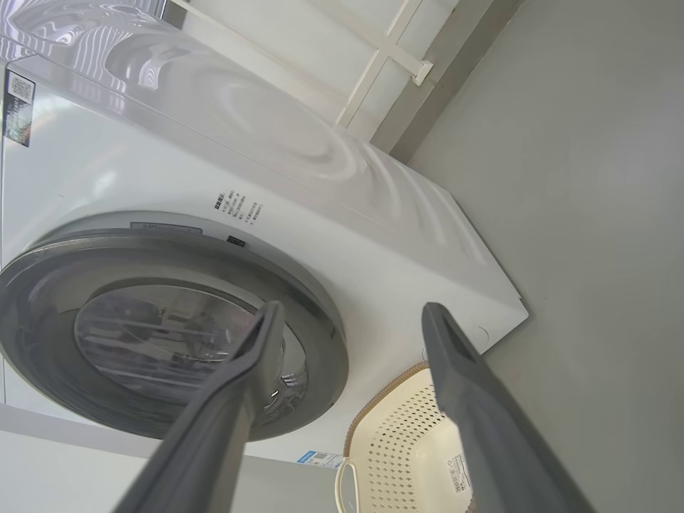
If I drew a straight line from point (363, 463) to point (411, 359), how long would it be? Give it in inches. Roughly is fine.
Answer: 8
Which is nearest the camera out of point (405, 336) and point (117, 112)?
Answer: point (117, 112)
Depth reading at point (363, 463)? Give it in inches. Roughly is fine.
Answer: 24
